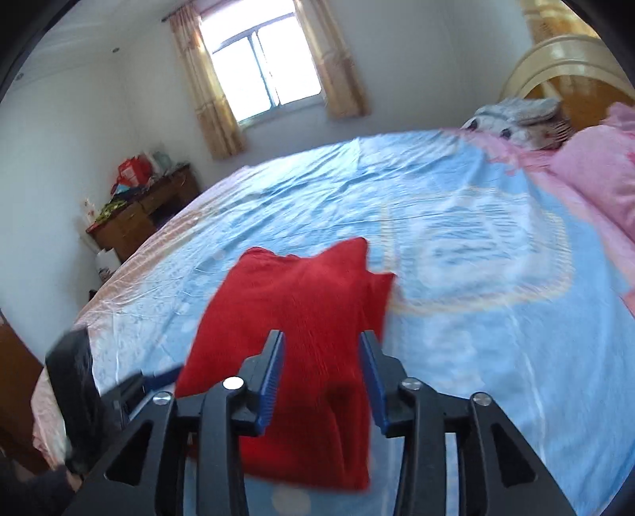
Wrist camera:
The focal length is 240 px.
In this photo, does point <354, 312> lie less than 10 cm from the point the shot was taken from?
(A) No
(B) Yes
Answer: A
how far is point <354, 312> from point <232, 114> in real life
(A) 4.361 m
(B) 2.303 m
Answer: B
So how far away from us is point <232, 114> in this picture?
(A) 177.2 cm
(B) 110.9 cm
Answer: A
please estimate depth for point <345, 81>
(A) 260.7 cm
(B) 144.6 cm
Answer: B
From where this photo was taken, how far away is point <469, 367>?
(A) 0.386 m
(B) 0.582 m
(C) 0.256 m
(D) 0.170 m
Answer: D
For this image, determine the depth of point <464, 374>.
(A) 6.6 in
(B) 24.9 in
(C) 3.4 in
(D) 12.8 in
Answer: A
